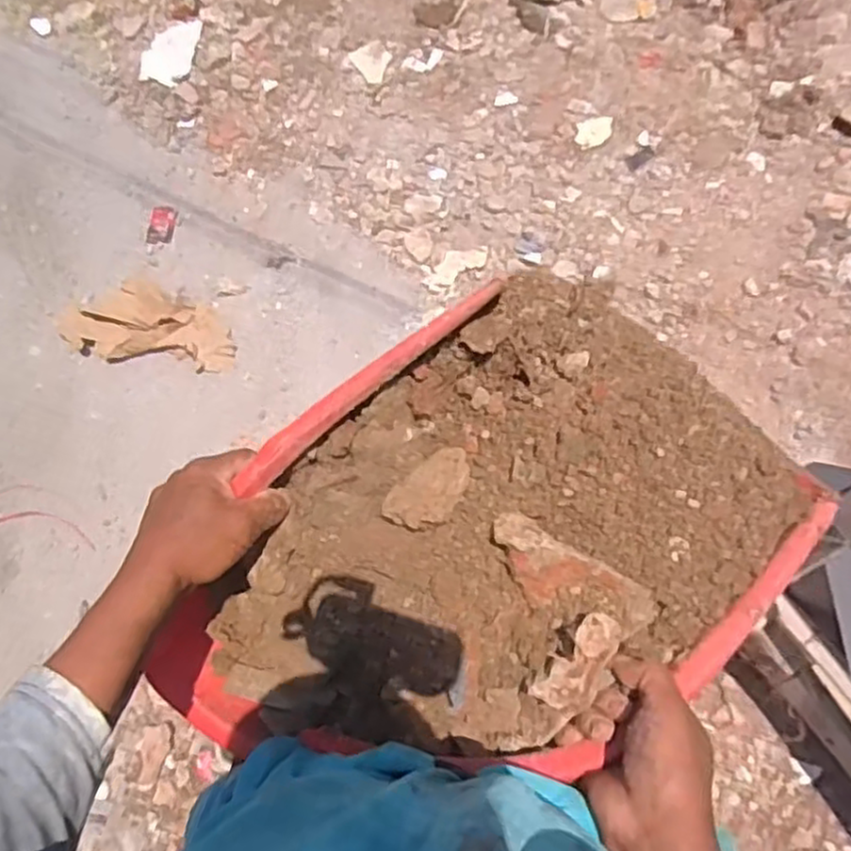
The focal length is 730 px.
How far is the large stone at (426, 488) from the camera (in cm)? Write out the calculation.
Edges: (389, 522), (467, 455)
Physical span ≈ 7.0 cm
Span in pixels = sqrt((467 - 389)^2 + (522 - 455)^2) = 103 px
Depth = focal length * physical span / span in pixels = 730 * 7.0 / 103 = 49.6 cm
